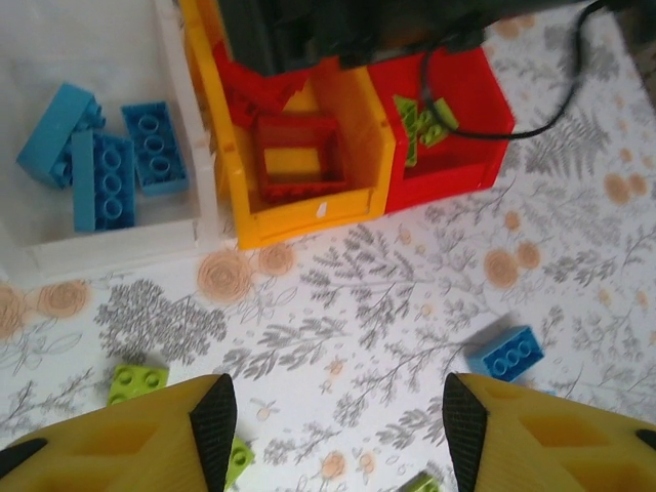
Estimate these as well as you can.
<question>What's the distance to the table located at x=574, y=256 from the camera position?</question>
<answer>about 42.6 cm</answer>
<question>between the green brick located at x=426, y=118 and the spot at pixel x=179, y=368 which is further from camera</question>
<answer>the green brick located at x=426, y=118</answer>
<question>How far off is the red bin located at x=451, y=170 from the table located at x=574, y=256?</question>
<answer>about 19.6 cm</answer>
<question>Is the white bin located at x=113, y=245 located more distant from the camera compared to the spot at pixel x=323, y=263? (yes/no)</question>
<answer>no</answer>
